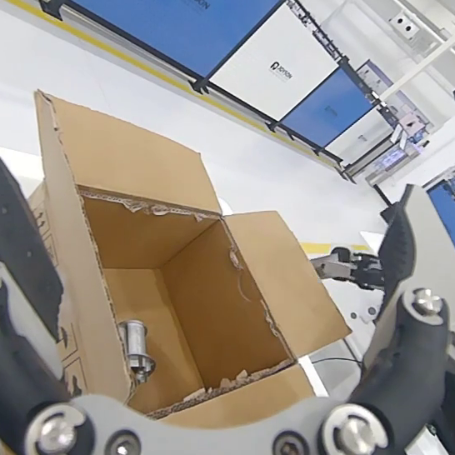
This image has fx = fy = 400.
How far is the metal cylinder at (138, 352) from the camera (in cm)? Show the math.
Actual size ~ 7.3 cm
Edges: (129, 320), (147, 379)
Size in pixels = sqrt((147 - 129)**2 + (379 - 320)**2) = 62 px
Depth = focal length * actual size / size in pixels = 400 * 7.3 / 62 = 47.1 cm
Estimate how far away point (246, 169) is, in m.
3.187
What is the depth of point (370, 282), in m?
0.608
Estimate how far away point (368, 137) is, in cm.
542.6
